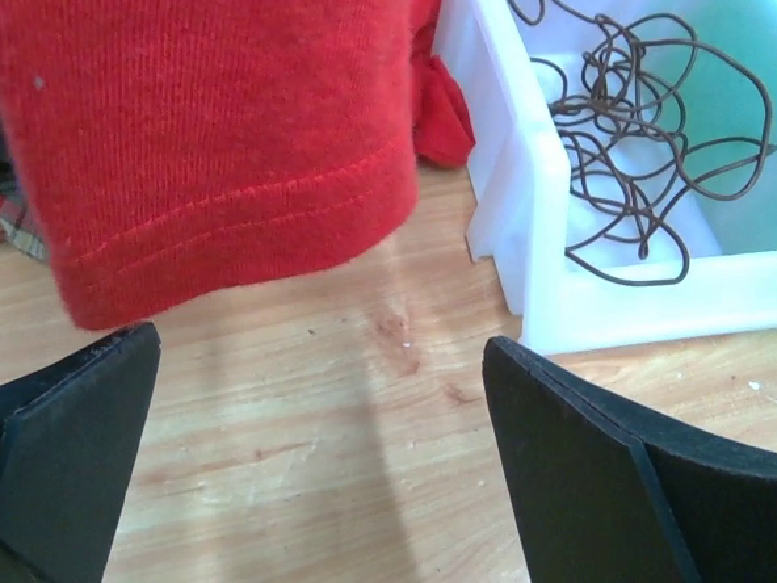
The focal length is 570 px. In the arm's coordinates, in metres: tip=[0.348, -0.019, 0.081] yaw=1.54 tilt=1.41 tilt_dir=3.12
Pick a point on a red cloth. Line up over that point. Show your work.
Red cloth: pixel (200, 78)
Going straight down, the gripper lands at: (321, 344)
Offset right in the image: about -0.010 m
Offset up in the image: about -0.010 m, after correcting for the viewing angle (in raw pixels, the point is above the landing spot)
Image right, in the arm's axes = (cos(yaw), sin(yaw)) = (cos(1.54), sin(1.54)) = (0.031, 1.000)
Image up, in the arm's axes = (-sin(yaw), cos(yaw)) = (-1.000, 0.031)
Move = offset right * image right + offset up * image up = -0.010 * (0.031, 1.000) + (-0.010) * (-1.000, 0.031) = (0.010, -0.010) m
New position = tip + move = (0.348, -0.019) + (0.010, -0.010) = (0.358, -0.029) m
Distance to move = sqrt(0.010^2 + (-0.010)^2) = 0.014 m
Lined up already (within 0.02 m)? 0.014 < 0.02, so yes
